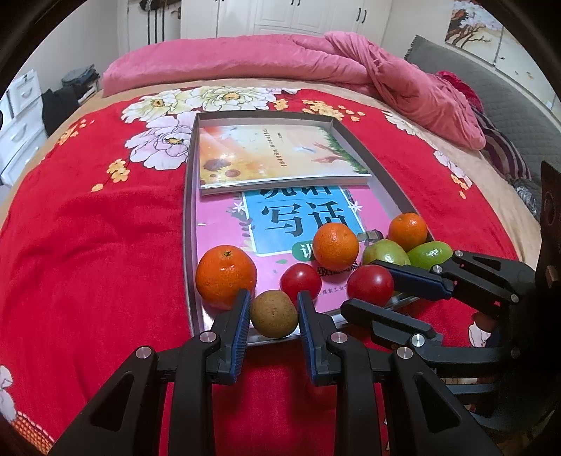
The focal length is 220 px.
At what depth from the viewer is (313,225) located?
0.659 ft

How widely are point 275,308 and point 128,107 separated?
1.510 feet

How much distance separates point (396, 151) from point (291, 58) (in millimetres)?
477

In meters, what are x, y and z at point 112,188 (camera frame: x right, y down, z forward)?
(-0.181, -0.058, 0.184)

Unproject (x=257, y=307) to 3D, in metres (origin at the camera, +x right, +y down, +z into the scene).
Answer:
(-0.010, 0.034, 0.105)

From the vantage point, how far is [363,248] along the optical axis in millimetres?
195

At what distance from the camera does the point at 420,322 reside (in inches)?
3.27

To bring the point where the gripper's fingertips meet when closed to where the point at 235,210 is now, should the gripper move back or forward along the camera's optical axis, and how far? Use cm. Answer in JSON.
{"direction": "forward", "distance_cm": 6.7}

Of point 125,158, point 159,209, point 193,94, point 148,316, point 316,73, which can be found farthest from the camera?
point 316,73

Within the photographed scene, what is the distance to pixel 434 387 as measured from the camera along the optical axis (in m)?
0.04

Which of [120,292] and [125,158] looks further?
[125,158]

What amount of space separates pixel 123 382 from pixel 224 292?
8.1cm

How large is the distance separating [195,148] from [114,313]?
19.3 centimetres

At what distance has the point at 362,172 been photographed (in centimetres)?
24.6

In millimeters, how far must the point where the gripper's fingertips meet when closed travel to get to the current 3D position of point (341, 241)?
66

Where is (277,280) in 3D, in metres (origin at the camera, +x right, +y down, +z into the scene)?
(0.001, 0.031, 0.164)

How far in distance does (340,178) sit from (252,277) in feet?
0.55

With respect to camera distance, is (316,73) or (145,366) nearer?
(145,366)

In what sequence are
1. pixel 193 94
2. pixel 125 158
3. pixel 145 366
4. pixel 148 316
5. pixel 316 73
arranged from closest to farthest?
pixel 145 366 → pixel 148 316 → pixel 125 158 → pixel 193 94 → pixel 316 73

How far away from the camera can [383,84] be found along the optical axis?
515mm

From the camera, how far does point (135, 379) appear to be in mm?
48

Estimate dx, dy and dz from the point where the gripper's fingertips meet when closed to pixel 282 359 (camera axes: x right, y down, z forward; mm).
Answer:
(4, 47, 3)

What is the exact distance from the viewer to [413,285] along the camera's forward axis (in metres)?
0.11

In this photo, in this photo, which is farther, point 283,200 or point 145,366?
point 283,200

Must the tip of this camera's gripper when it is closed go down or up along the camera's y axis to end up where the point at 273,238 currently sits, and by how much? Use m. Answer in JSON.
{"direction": "up", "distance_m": 0.036}

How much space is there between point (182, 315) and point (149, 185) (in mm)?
141

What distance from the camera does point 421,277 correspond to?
108 millimetres
